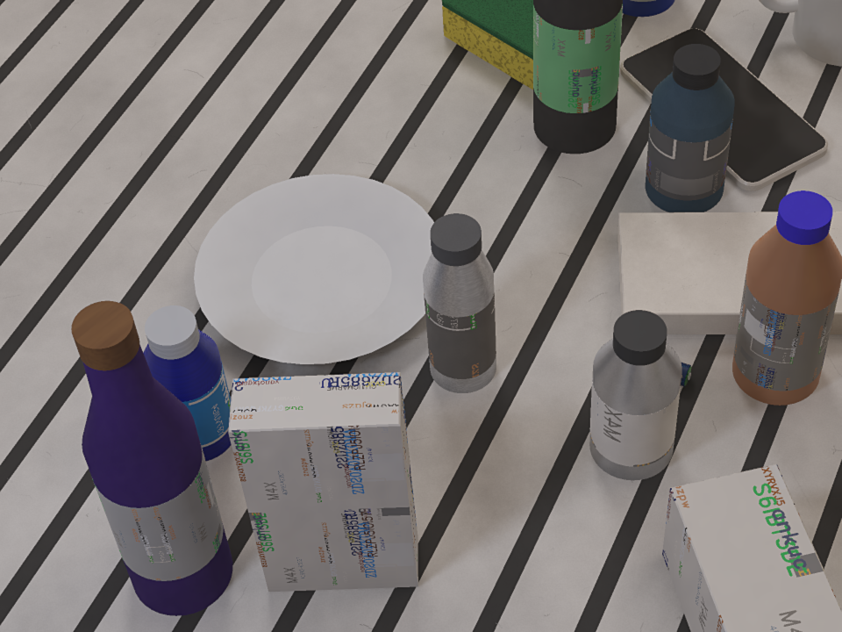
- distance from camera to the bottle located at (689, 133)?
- 106.2 centimeters
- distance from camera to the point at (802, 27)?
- 121.0 centimeters
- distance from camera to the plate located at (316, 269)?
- 110.4 centimeters
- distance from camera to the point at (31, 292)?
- 111.0 centimeters
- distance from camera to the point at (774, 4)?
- 120.9 centimeters
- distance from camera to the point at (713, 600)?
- 85.3 centimeters
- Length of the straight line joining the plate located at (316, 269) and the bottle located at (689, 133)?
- 26.4 centimeters
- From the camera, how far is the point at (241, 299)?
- 108.5 centimeters
